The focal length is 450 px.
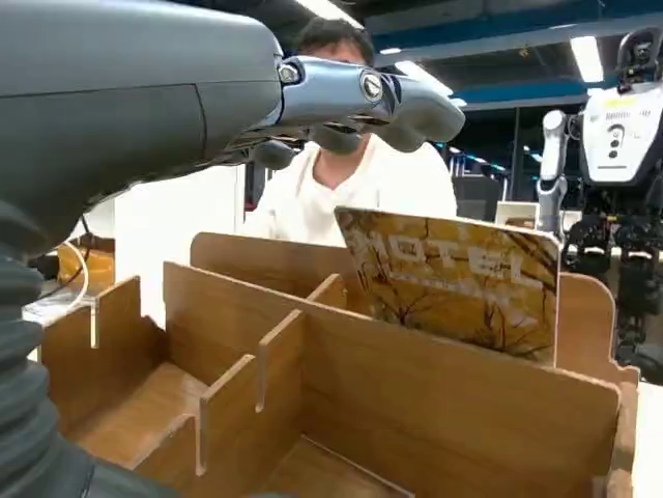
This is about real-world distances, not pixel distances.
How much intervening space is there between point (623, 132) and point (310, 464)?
1905 mm

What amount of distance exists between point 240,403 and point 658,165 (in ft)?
6.328

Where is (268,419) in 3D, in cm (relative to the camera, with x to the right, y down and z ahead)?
(-2.1, 5.9, 15.4)

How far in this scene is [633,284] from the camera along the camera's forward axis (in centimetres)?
170.7

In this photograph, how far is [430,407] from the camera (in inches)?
5.26

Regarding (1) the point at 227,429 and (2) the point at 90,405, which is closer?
(1) the point at 227,429

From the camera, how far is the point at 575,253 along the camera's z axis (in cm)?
189.9

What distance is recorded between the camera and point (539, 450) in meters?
0.114

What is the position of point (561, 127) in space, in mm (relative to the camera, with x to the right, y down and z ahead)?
(987, -521, 1900)

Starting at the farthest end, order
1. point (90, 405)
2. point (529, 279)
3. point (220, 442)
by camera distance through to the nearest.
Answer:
point (90, 405), point (220, 442), point (529, 279)

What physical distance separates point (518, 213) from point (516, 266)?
111.38 inches

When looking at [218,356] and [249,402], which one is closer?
[249,402]

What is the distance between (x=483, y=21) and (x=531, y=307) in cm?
473.7

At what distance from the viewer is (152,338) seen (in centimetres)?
23.0

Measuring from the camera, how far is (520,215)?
2.696 meters

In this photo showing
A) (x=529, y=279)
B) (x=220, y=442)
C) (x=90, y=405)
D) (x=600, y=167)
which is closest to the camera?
(x=529, y=279)

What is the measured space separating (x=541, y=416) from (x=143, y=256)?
57.0cm

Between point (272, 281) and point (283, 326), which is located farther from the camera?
point (272, 281)

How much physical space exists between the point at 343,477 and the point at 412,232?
3.82 inches

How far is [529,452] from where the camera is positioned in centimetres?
11.6

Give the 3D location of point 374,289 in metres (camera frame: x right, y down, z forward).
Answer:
(0.013, 0.012, 0.133)

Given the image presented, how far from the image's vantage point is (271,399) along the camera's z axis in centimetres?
15.4

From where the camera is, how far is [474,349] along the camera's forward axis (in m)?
0.121
